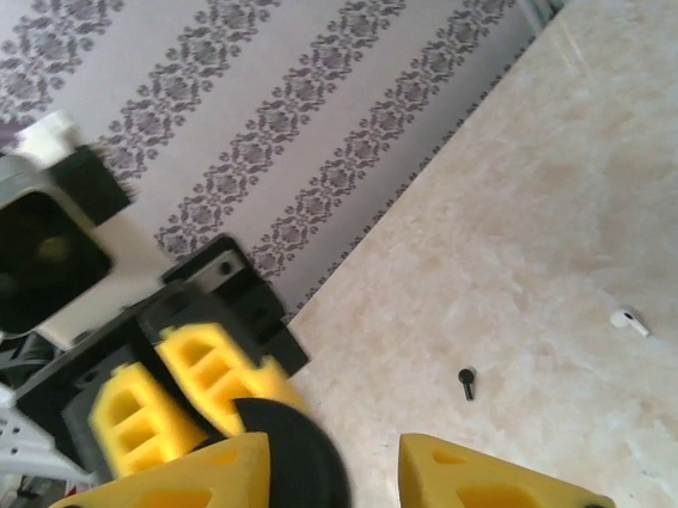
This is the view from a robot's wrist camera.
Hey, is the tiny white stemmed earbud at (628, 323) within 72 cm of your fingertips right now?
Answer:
Yes
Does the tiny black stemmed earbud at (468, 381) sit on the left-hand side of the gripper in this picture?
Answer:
No
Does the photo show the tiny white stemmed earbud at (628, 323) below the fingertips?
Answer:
No
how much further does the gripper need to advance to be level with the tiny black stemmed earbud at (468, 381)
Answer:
31.3 cm
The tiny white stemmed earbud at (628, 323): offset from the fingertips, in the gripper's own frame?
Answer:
25.1 cm to the right, 13.3 cm down, 26.9 cm forward
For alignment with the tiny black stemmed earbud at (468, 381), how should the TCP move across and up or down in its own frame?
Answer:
13.8 cm to the right, 22.8 cm down
